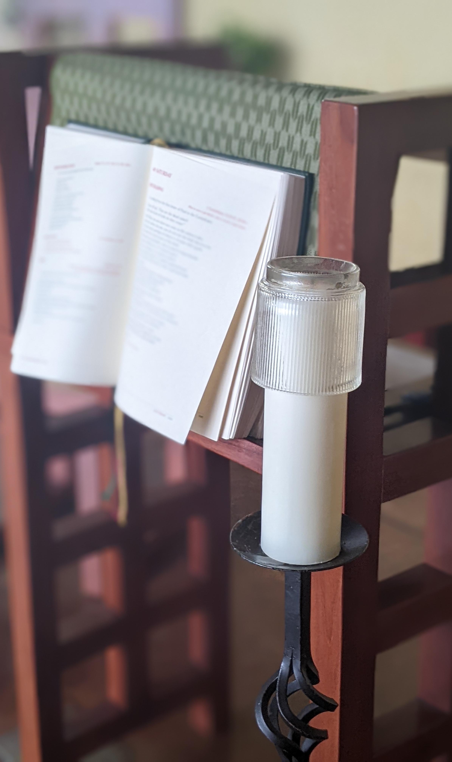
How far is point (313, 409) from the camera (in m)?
0.579
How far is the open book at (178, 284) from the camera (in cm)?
80.7
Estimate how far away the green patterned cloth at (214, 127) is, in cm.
83.9
